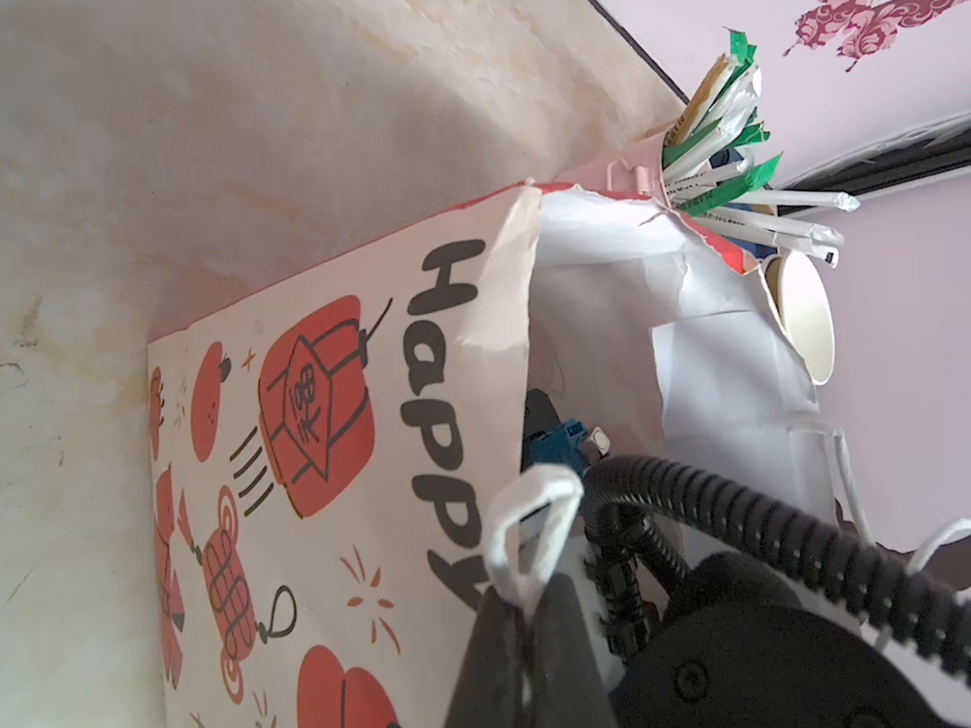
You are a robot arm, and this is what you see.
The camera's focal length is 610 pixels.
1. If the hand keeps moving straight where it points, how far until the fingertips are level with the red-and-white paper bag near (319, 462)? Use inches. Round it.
Around 2in to go.
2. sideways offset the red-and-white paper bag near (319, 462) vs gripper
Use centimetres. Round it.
My estimate is 5cm to the left.
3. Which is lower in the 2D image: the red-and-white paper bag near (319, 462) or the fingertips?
The fingertips are lower in the 2D image.
